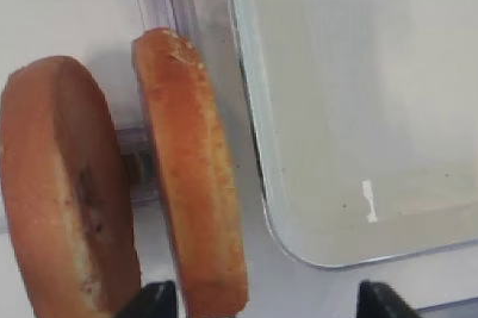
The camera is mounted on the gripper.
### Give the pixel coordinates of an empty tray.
<430, 67>

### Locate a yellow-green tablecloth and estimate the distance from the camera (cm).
I can't answer that: there isn't a yellow-green tablecloth in the photo.

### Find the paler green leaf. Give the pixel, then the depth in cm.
I don't see a paler green leaf.

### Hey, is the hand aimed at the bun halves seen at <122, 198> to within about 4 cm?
no

